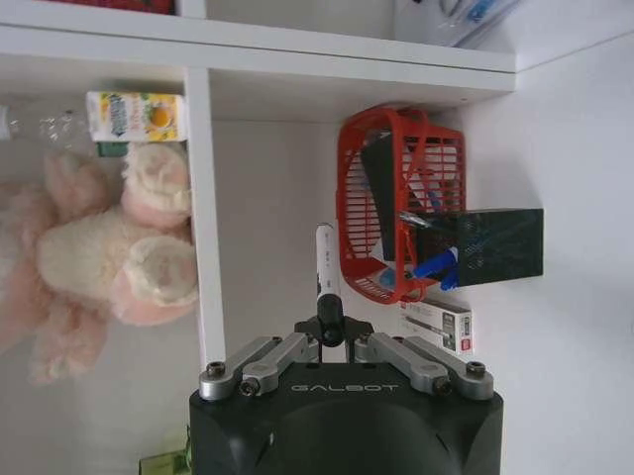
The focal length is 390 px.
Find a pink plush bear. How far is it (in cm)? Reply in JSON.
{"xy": [84, 261], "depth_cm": 37.8}
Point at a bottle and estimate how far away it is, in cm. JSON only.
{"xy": [52, 124], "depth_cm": 36.5}
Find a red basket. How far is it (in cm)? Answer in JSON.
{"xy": [428, 152], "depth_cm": 46.6}
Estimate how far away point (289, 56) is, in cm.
32.5
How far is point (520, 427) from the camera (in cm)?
43.5
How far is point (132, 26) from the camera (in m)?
0.284
